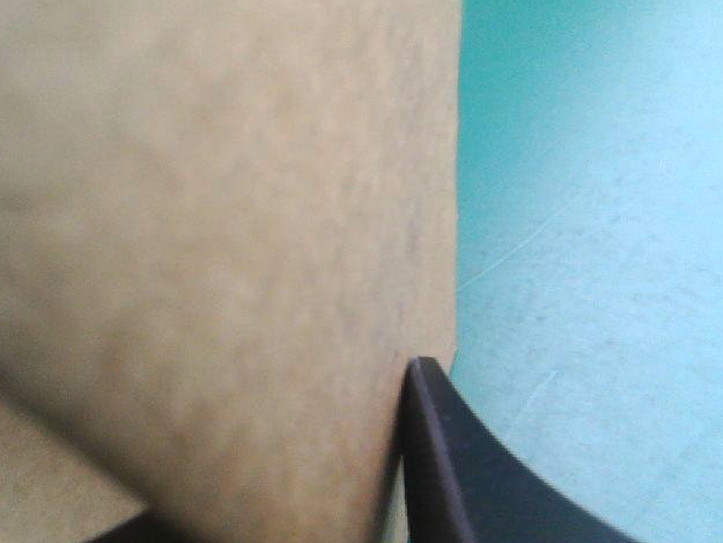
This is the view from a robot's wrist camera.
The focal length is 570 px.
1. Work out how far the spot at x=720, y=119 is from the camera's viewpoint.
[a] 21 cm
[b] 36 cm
[a]
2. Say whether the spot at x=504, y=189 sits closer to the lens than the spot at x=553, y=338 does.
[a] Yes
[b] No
[b]
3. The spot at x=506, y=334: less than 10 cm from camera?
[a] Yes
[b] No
[b]
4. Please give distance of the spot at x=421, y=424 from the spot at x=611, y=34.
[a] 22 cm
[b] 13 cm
[a]
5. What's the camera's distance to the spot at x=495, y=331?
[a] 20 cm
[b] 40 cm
[a]
